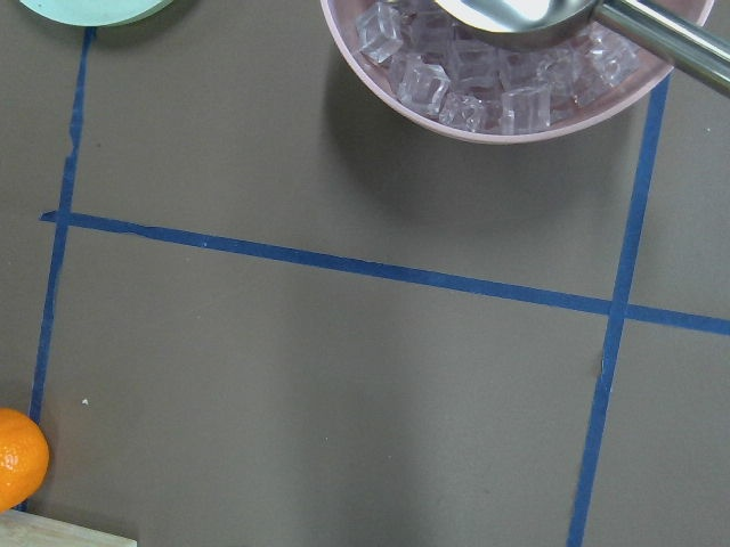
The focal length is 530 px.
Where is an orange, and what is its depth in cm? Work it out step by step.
Pixel: (24, 447)
Opposite edges: (24, 415), (24, 499)
Span in the image = 499 - 415 = 84 px
Actual span ≈ 5.9 cm
Distance = focal length · actual span / span in the image = 530 · 5.9 / 84 = 37.2 cm
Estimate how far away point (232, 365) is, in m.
0.383
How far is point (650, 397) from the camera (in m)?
0.349
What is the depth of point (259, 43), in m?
0.375
